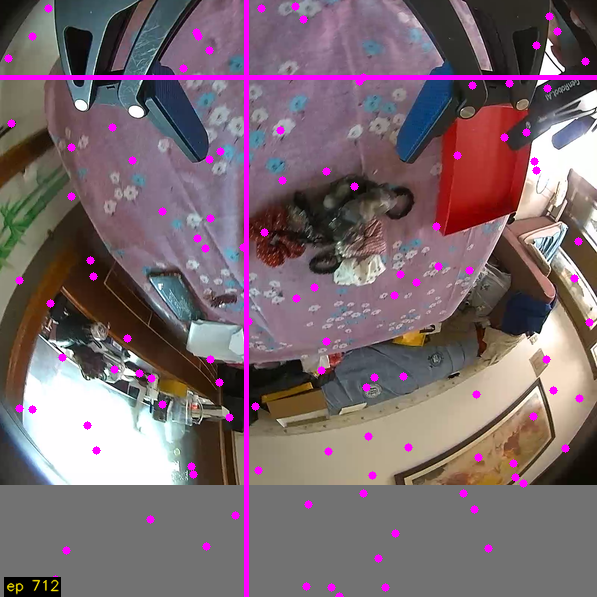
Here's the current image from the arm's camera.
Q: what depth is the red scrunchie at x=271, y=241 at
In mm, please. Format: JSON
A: {"estimate_mm": 333}
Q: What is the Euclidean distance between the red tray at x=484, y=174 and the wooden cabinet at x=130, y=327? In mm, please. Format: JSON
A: {"estimate_mm": 889}
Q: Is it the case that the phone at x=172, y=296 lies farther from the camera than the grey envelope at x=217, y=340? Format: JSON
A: {"estimate": false}
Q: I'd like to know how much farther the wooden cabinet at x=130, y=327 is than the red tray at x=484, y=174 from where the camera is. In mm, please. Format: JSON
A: {"estimate_mm": 122}
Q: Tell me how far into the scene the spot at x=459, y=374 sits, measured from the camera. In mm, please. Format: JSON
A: {"estimate_mm": 1373}
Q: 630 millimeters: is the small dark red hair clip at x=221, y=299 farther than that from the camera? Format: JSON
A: {"estimate": false}
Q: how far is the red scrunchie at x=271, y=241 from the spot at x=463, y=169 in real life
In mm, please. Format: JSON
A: {"estimate_mm": 342}
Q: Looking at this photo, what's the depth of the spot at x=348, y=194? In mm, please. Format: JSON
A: {"estimate_mm": 288}
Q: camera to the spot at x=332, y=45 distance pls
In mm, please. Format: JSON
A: {"estimate_mm": 199}
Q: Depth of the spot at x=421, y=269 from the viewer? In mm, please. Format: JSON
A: {"estimate_mm": 463}
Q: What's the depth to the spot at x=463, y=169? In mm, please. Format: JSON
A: {"estimate_mm": 312}
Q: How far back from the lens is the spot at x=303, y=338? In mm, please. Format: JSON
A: {"estimate_mm": 567}
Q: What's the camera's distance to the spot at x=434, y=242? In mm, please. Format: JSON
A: {"estimate_mm": 415}
